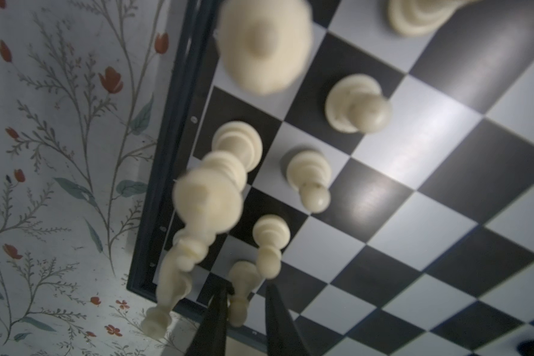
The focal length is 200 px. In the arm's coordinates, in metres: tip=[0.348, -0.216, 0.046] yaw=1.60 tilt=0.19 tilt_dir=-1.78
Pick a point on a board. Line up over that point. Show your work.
Board: at (444, 174)
Where the gripper would land: (243, 298)
Error right in the picture ≈ 0.069 m
Error up in the picture ≈ 0.058 m
Picture right, in the arm's axes = (cos(yaw), sin(yaw)) = (cos(1.60), sin(1.60)) = (-0.029, 1.000)
Picture up, in the arm's axes = (-sin(yaw), cos(yaw)) = (-1.000, -0.029)
Move = error right × picture right + error up × picture up = 0.069 × (-0.029, 1.000) + 0.058 × (-1.000, -0.029) = (-0.060, 0.067) m
Target = tip + move = (0.348, -0.216) + (-0.060, 0.067) = (0.288, -0.149) m
Length of the move = √((-0.060)² + 0.067²) = 0.090 m
Lined up before moving (within 0.02 m)? 0.090 ≥ 0.02, so no
